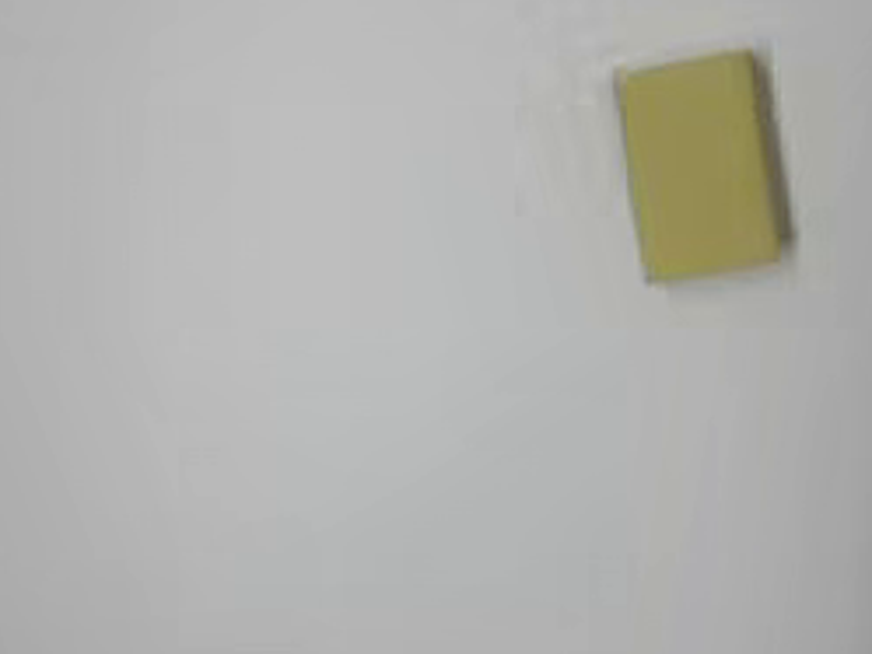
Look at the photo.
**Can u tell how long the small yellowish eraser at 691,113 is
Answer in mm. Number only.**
30

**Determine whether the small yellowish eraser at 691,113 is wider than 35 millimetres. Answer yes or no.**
no

